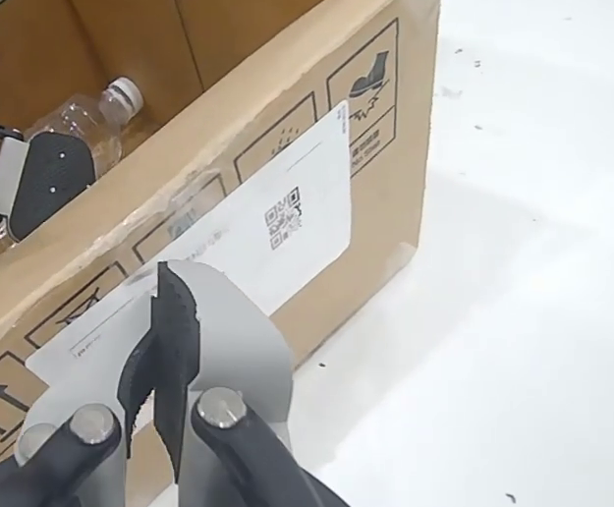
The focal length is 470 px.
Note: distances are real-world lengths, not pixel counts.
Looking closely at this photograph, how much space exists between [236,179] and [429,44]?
92 millimetres

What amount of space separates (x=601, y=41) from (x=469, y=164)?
0.453ft

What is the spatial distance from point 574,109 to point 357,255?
0.20 metres

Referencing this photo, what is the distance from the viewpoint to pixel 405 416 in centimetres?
24.1

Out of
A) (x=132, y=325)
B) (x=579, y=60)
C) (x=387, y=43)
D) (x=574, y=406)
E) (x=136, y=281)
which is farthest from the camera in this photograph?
(x=579, y=60)

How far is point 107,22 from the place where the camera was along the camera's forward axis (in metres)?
0.34

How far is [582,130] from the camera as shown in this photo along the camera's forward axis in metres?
0.33

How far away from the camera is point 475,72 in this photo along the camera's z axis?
378 millimetres

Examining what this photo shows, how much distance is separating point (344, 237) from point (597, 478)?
0.14 m

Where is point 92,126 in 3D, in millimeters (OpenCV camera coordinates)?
(-164, -100, 349)

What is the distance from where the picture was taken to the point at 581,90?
0.35 meters

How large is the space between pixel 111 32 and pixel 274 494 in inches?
14.45

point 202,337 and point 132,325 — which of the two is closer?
point 202,337

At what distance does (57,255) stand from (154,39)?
24.4cm

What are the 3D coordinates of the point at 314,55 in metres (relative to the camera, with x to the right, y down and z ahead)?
(0.001, -0.056, 0.146)

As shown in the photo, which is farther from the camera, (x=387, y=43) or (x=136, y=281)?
(x=387, y=43)

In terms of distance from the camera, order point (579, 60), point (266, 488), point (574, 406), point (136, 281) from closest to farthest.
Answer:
point (266, 488) → point (136, 281) → point (574, 406) → point (579, 60)

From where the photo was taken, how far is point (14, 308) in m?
0.11

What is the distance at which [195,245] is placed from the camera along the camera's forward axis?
0.477 ft

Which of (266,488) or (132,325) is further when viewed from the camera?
(132,325)

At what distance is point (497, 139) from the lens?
1.108 ft

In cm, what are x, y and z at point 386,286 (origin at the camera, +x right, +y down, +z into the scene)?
(4.1, 2.0, 28.5)

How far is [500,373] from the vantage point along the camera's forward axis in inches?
9.85
